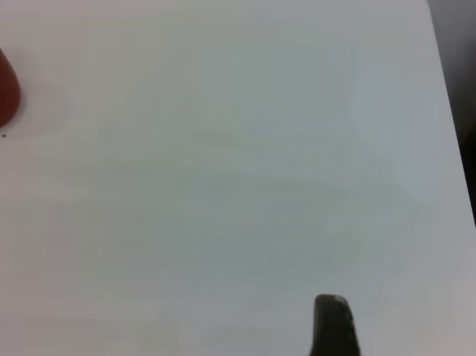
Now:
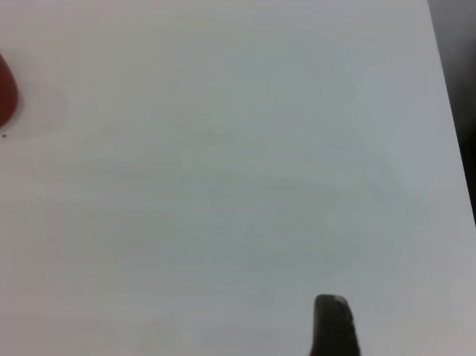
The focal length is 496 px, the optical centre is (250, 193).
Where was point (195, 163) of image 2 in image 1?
[195, 163]
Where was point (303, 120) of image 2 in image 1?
[303, 120]
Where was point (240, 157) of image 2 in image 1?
[241, 158]
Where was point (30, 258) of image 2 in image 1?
[31, 257]
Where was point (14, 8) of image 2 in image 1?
[15, 7]
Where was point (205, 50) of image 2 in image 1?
[206, 50]
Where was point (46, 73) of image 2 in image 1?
[47, 73]
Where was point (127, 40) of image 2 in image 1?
[129, 39]
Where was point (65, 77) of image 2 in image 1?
[66, 76]
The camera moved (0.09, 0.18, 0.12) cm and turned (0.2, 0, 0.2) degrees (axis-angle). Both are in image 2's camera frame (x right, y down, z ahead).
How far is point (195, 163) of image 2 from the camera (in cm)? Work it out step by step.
Same point in image 1: (195, 163)
Lens distortion: small
Corrected for the turn = (195, 163) rotated by (-0.2, 0, -0.2) degrees = (195, 165)
Parallax in y = 165 - 163 = 2 px, too small to triangulate
Depth by eye ≈ 51.6 cm
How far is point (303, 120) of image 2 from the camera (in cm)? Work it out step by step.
Same point in image 1: (303, 120)
Lens distortion: small
Corrected for the turn = (303, 120) rotated by (-0.2, 0, -0.2) degrees = (303, 122)
Parallax in y = 122 - 120 = 2 px, too small to triangulate
Depth by eye ≈ 55.8 cm
